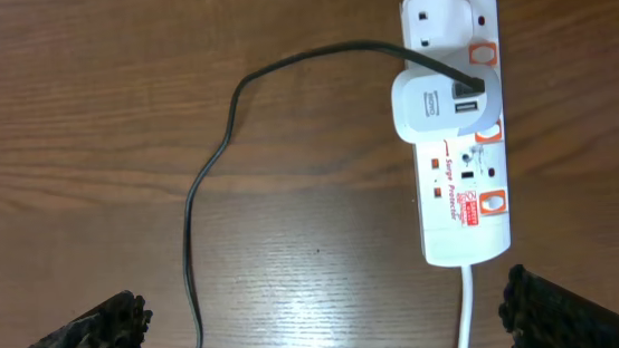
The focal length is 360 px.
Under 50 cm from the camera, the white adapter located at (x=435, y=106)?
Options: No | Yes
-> Yes
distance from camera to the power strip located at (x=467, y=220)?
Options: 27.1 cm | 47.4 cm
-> 27.1 cm
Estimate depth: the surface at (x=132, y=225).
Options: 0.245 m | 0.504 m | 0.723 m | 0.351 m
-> 0.351 m
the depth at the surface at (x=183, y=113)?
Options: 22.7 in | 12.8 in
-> 12.8 in
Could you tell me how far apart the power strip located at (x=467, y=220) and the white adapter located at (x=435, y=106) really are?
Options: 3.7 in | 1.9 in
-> 3.7 in
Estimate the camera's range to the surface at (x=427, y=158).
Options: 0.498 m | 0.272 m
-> 0.272 m
